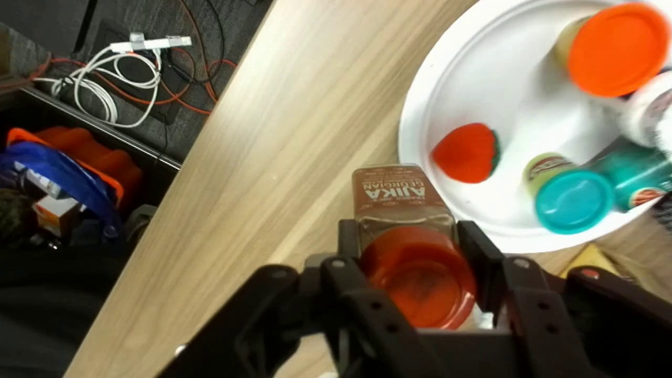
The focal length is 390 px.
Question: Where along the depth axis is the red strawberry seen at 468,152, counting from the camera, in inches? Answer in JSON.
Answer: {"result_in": 11.9}

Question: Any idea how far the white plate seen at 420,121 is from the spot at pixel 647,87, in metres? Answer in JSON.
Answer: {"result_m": 0.135}

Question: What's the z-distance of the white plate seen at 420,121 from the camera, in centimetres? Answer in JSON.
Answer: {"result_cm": 28.9}

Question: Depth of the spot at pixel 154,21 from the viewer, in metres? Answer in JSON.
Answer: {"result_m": 1.317}

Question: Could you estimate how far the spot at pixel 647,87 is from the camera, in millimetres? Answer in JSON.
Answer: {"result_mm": 226}

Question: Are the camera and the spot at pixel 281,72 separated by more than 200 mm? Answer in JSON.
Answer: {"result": true}

